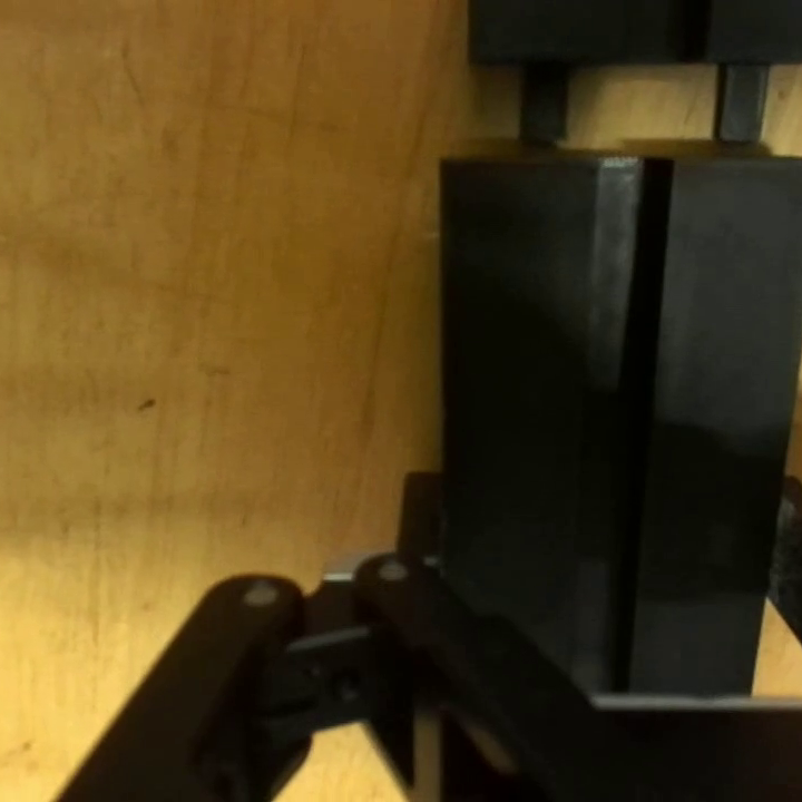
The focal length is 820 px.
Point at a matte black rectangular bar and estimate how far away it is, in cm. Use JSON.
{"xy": [747, 198], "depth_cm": 12.8}
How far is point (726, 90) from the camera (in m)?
0.139
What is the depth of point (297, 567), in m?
0.177
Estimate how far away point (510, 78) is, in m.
0.145
